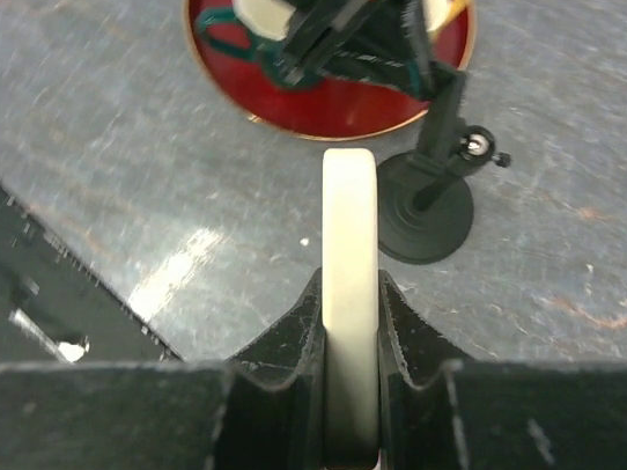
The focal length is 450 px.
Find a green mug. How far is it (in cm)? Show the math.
Position in the image: (264, 50)
Edges: (200, 12), (311, 87)
Apparent span = sqrt((311 - 200)^2 + (87 - 12)^2) = 134 px
Real span: about 12.2 cm
Depth = focal length * real span / apparent span = 450 * 12.2 / 134 = 41.0 cm
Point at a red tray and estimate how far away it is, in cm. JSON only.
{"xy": [341, 110], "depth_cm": 46.4}
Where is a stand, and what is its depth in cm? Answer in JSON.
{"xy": [426, 203], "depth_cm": 42.0}
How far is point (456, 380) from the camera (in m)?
0.03
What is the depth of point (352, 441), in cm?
9.3
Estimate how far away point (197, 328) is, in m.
0.40
